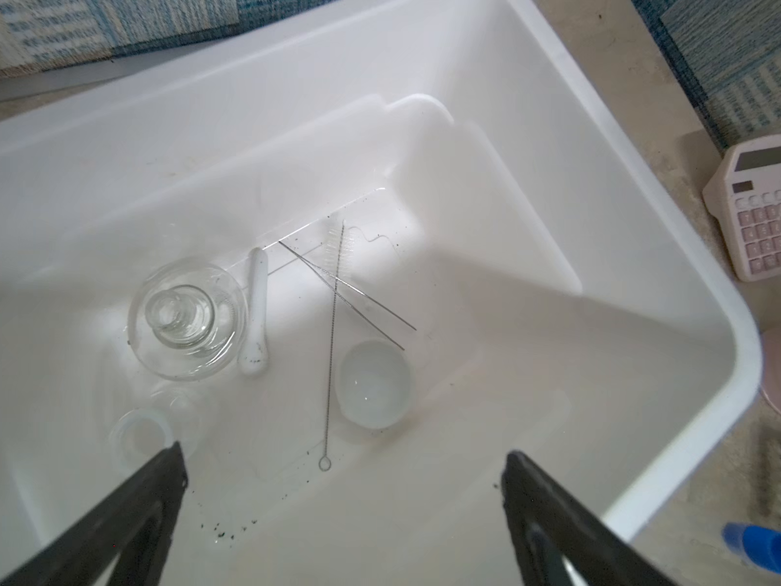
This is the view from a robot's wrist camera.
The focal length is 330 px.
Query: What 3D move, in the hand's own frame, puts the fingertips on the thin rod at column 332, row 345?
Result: The TCP reaches the thin rod at column 332, row 345 after a tool-frame translation of 0.2 inches to the left, 3.3 inches down and 6.7 inches forward.
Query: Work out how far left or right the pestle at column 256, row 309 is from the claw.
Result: Roughly 2.7 inches to the left.
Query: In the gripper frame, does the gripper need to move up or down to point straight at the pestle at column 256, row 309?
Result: In the gripper frame, pointing straight at the pestle at column 256, row 309 requires the gripper to move down.
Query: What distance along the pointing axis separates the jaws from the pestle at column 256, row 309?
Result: Close to 7.0 inches.
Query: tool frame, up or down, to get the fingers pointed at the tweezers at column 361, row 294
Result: To aim directly at the tweezers at column 361, row 294, the end effector must shift, in its own frame, down.
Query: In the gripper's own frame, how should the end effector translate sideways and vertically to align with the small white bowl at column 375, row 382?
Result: Move 1.2 inches to the right and 4.3 inches down.
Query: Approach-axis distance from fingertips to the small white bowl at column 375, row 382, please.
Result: About 6.1 inches.
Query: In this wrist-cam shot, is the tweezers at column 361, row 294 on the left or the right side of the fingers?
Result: Right!
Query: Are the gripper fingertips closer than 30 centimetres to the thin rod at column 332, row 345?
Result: yes
